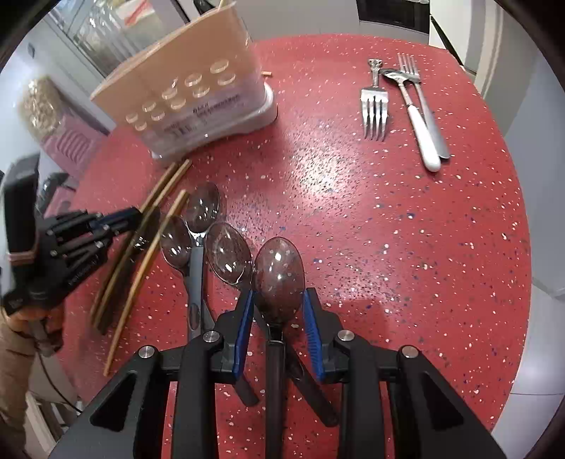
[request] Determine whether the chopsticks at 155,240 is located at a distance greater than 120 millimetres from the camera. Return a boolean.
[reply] True
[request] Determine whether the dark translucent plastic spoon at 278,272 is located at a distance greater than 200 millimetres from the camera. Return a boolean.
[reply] False
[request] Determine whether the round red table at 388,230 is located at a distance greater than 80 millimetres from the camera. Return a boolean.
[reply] True
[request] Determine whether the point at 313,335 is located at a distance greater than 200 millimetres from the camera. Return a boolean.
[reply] False
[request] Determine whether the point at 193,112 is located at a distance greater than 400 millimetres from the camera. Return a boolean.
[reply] False
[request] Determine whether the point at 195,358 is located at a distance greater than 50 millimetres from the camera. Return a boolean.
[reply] True
